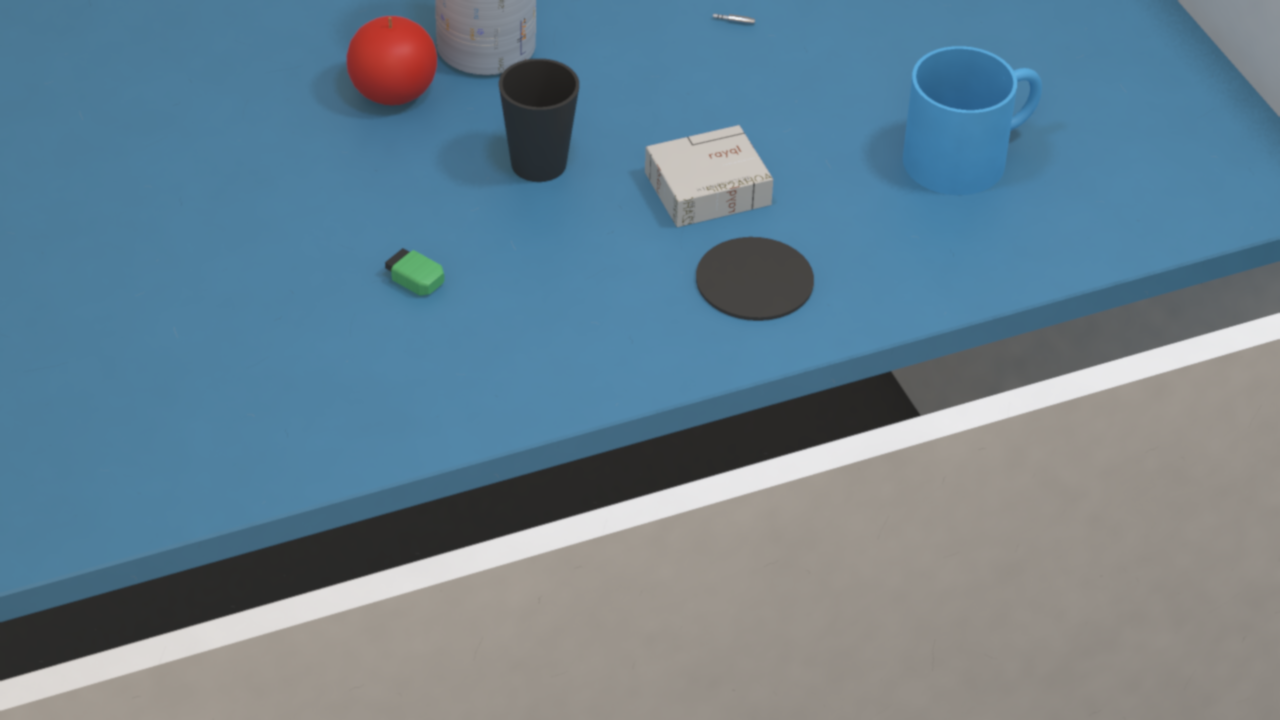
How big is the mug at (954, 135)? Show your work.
True span ≈ 12.2 cm
Edges: (932, 190), (989, 53)
Span in pixels = √((989 - 932)² + (190 - 53)²) = 148 px
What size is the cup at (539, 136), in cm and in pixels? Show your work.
True span ≈ 10.0 cm
Edges: (539, 58), (539, 181)
Span in pixels = 181 - 58 = 123 px
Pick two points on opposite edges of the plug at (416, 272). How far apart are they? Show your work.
True span ≈ 4.6 cm
Edges: (391, 258), (440, 285)
Span in pixels = √((440 - 391)² + (285 - 258)²) = 56 px
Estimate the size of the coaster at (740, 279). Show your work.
True span ≈ 9.3 cm
Edges: (696, 279), (813, 279)
Span in pixels = 813 - 696 = 117 px
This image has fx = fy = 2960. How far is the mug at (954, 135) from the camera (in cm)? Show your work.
Depth = focal length × true span / span in pixels = 2960 × 12.2 / 148 = 244.0 cm
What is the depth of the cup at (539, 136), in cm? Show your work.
Depth = focal length × true span / span in pixels = 2960 × 10.0 / 123 = 240.7 cm
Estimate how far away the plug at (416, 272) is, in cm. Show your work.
Depth = focal length × true span / span in pixels = 2960 × 4.6 / 56 = 243.1 cm
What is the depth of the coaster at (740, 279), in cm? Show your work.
Depth = focal length × true span / span in pixels = 2960 × 9.3 / 117 = 235.3 cm
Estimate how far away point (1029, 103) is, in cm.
244.5
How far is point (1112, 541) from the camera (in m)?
1.93
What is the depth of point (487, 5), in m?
2.45
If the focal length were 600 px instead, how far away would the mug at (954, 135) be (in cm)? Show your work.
Depth = focal length × true span / span in pixels = 600 × 12.2 / 148 = 49.5 cm
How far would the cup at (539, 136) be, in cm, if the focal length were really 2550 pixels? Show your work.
Depth = focal length × true span / span in pixels = 2550 × 10.0 / 123 = 207.3 cm
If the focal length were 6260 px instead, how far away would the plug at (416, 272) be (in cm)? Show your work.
Depth = focal length × true span / span in pixels = 6260 × 4.6 / 56 = 514.2 cm
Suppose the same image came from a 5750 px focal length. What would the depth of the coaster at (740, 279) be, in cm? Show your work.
Depth = focal length × true span / span in pixels = 5750 × 9.3 / 117 = 457.1 cm
